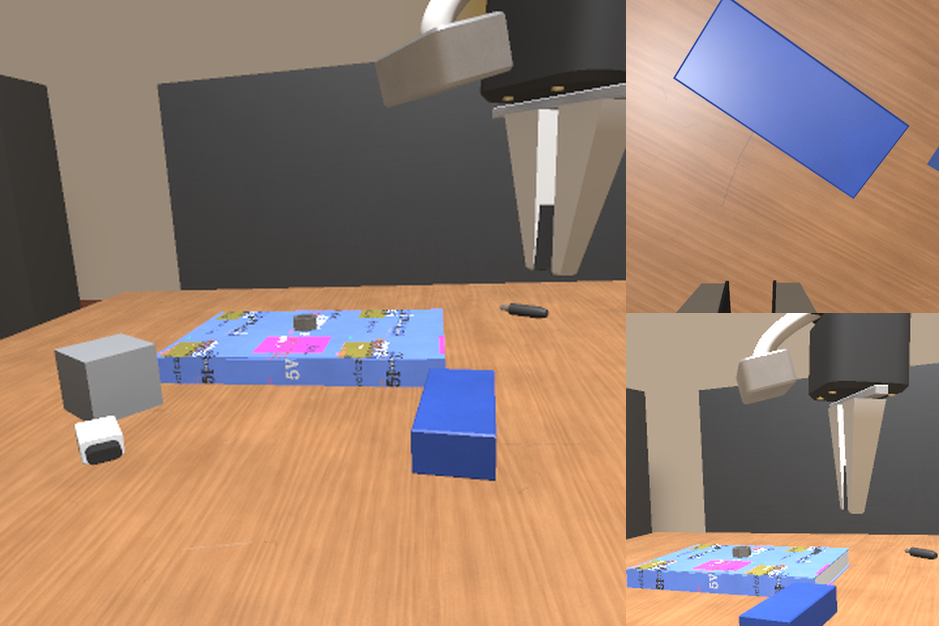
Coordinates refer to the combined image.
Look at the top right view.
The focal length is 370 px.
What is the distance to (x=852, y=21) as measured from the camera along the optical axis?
0.165 m

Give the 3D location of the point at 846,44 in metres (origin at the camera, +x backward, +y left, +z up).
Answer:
(-0.168, -0.029, 0.051)

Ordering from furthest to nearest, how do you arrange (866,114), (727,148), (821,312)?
1. (821,312)
2. (727,148)
3. (866,114)

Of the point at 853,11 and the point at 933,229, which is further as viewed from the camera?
the point at 933,229

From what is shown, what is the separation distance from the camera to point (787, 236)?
0.614ft

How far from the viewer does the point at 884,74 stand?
0.561ft

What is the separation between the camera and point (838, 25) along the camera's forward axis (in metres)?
0.166

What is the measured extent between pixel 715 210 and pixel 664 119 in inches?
2.00

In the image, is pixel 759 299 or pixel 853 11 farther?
pixel 759 299

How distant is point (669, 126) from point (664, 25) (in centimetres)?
4.6

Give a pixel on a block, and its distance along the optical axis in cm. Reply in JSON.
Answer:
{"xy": [789, 98], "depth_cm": 14.9}

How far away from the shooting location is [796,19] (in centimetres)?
16.5

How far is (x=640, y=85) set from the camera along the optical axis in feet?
0.555

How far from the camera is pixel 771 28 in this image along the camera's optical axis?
14.3cm

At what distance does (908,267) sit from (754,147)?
10.1 centimetres

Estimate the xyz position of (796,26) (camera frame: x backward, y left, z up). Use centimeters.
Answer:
(-16.5, -0.6, 5.8)

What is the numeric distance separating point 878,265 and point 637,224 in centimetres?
12.5

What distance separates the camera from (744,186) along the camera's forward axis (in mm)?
181
